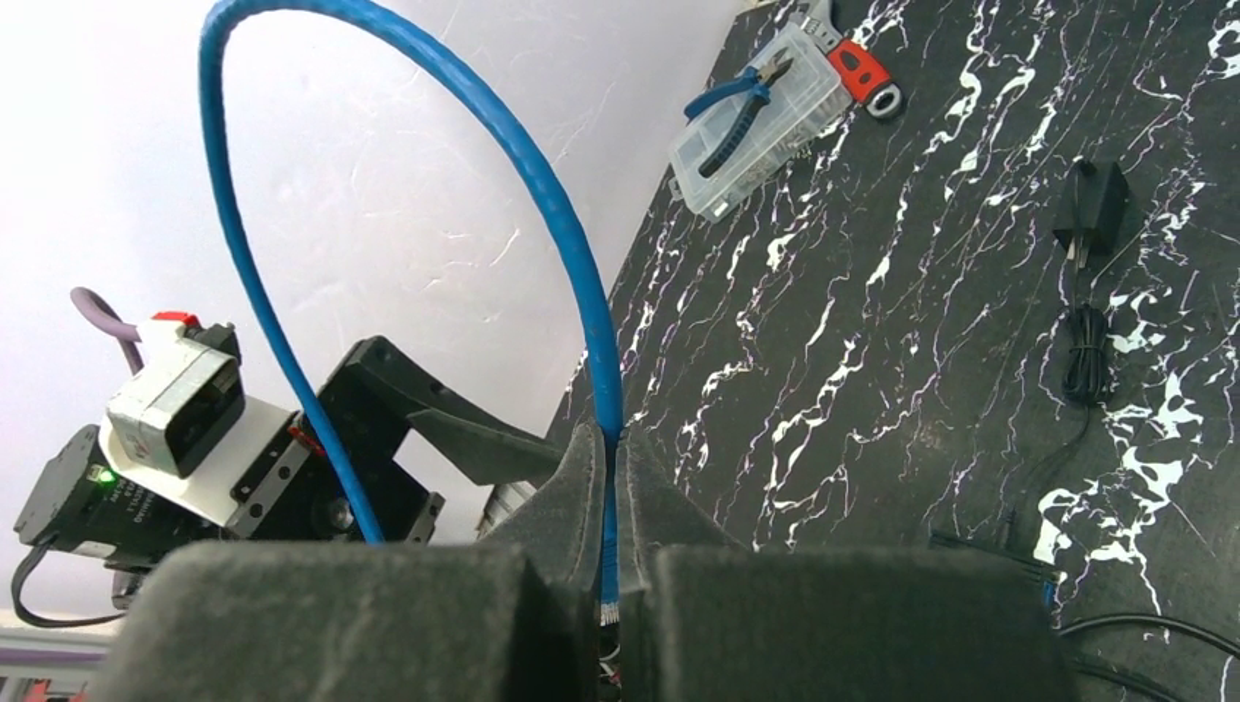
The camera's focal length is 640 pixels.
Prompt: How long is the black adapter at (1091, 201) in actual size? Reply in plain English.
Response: About 6 centimeters.

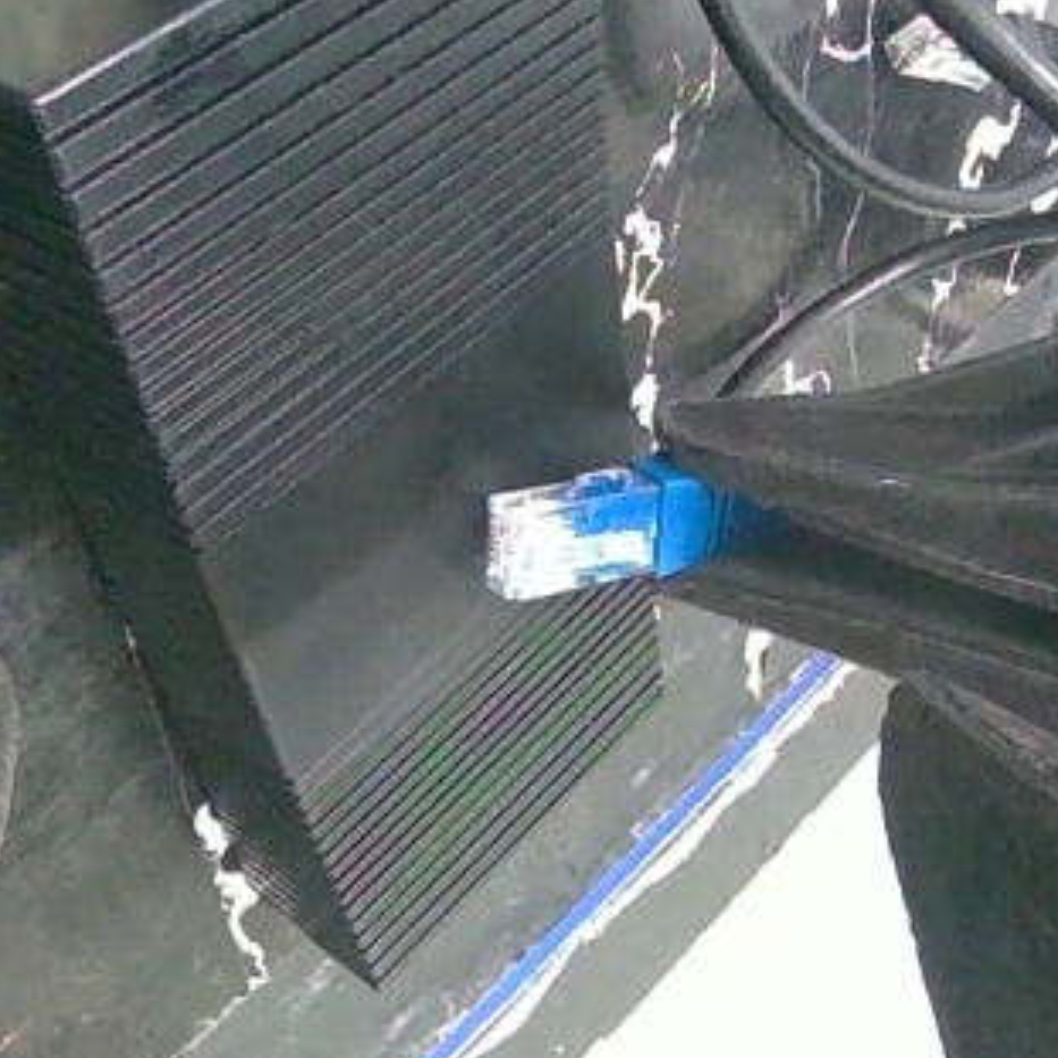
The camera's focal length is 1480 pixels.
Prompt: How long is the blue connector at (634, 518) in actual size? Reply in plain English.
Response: About 3 centimeters.

